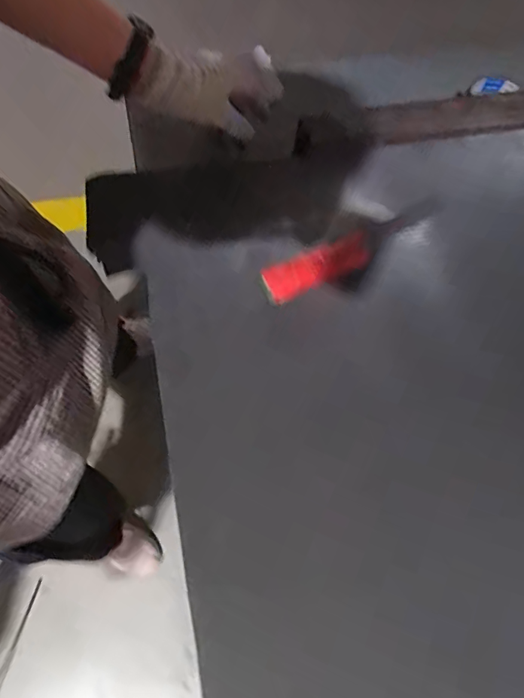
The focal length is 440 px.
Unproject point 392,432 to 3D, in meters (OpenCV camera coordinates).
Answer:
(0.143, 0.091, 0.481)

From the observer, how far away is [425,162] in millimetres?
507

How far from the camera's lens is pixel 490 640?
50.9 centimetres

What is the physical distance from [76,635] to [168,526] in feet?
1.10

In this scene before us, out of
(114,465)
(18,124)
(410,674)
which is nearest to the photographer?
(18,124)

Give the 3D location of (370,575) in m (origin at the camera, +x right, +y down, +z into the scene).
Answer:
(0.136, 0.285, 0.550)

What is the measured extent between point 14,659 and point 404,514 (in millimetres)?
1096

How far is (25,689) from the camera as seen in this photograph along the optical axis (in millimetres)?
1055

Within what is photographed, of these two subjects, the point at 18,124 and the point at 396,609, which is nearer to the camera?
the point at 18,124

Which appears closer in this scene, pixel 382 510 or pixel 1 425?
pixel 1 425

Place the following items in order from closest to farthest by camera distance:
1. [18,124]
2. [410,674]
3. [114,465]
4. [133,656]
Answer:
1. [18,124]
2. [410,674]
3. [133,656]
4. [114,465]

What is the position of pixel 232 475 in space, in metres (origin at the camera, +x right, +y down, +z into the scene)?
(-0.039, 0.167, 0.574)

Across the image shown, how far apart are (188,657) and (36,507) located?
763 mm

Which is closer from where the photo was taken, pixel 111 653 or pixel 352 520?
pixel 352 520

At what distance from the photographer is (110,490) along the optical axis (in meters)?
0.94

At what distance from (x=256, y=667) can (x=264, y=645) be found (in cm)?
2.5

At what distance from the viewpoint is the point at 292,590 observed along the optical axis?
56.6 cm

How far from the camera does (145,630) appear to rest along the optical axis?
1113 millimetres

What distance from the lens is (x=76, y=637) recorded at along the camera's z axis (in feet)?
3.62

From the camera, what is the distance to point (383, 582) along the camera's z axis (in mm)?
547

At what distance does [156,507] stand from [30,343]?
2.846ft

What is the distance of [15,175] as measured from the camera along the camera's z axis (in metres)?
0.45

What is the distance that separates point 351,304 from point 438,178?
20.0cm
